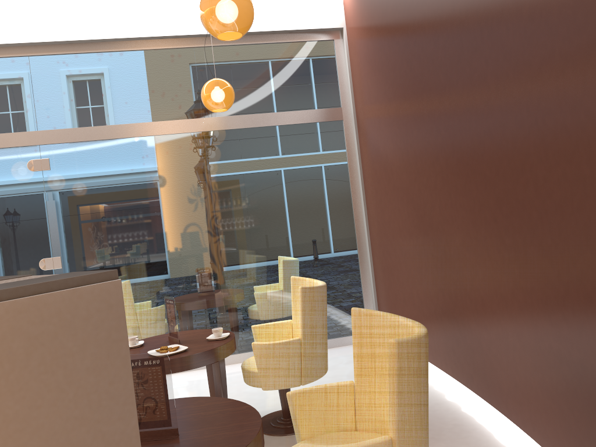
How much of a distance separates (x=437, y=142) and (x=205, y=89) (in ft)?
6.66

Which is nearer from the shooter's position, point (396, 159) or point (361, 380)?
point (361, 380)

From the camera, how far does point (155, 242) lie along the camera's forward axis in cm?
539

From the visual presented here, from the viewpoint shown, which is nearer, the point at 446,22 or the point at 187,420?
the point at 187,420

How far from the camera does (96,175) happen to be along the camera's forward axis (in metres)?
5.29

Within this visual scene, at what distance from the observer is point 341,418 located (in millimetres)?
2412

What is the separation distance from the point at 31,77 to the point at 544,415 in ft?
17.4

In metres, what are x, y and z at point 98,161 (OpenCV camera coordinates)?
(-2.04, -0.64, 5.29)

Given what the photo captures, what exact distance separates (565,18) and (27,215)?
4.94m

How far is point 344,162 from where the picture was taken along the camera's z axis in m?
5.76

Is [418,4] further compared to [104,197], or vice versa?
[104,197]

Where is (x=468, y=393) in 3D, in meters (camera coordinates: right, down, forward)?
(1.30, 1.29, 3.91)

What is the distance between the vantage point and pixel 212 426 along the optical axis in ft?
6.82

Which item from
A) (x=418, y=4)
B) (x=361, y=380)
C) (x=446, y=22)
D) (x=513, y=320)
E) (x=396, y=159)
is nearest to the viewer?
(x=361, y=380)

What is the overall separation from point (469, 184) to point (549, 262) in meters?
0.98

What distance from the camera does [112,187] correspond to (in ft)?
17.4

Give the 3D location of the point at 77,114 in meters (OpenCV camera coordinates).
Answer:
(-2.25, -1.11, 5.26)

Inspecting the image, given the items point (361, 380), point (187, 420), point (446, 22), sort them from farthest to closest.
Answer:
point (446, 22), point (361, 380), point (187, 420)

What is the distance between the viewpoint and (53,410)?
50 cm

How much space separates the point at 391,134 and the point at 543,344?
2.58m

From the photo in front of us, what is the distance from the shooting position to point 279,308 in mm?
5612

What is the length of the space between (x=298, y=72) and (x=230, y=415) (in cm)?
430

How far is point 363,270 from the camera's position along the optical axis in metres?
5.78
